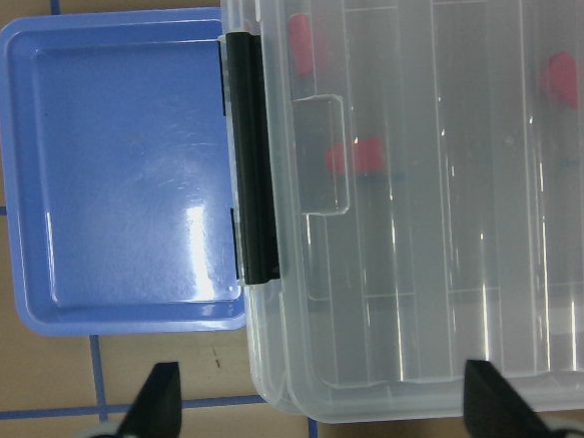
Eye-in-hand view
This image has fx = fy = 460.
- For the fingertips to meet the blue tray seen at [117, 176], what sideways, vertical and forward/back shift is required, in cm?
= left by 20.0, up by 4.5, forward by 35.3
